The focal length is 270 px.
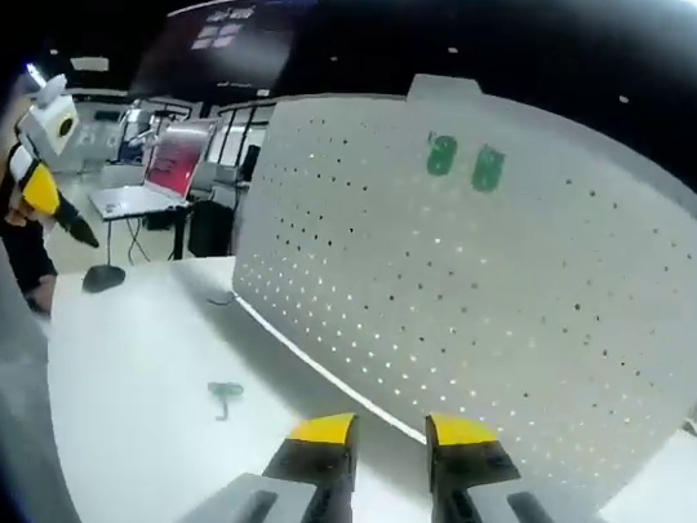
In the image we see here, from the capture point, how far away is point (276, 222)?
406mm

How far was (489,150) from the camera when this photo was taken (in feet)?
0.735

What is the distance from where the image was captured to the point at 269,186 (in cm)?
41.8

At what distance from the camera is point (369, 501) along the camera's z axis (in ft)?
0.602

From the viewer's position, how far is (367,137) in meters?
0.305

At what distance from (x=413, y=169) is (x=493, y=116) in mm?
104

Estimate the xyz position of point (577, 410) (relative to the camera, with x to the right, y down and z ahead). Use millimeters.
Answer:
(225, 146, 169)

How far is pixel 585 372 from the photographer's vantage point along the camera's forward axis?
170 millimetres

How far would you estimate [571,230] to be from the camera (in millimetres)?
183

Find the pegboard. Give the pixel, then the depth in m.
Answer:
(502, 307), 0.224 m

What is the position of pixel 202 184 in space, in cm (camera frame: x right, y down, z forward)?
(-209.4, -112.0, 336.4)

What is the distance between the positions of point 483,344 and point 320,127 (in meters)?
0.340

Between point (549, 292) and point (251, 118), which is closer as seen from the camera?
point (549, 292)

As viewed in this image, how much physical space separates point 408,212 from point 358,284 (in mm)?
103

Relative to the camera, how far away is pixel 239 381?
0.299m

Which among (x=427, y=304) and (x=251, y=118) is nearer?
(x=427, y=304)

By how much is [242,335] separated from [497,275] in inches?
14.31

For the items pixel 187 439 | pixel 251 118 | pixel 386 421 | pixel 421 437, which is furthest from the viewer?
pixel 251 118
